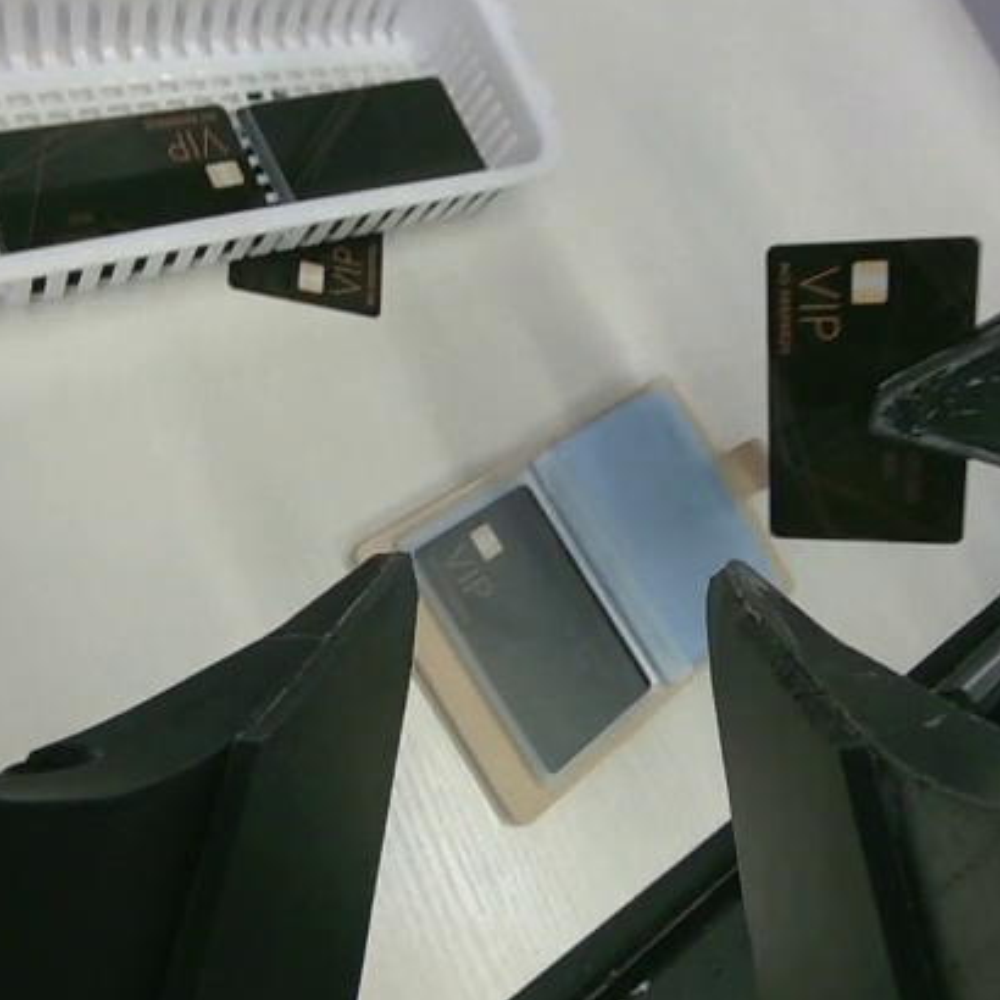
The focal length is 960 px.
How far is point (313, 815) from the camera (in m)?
0.092
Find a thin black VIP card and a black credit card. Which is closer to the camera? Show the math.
Thin black VIP card: at (337, 276), depth ≈ 33.8 cm
Black credit card: at (859, 308), depth ≈ 25.0 cm
Compare the depths: 25.0 < 33.8
Closer: black credit card
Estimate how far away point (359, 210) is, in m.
0.301
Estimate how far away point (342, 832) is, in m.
0.104
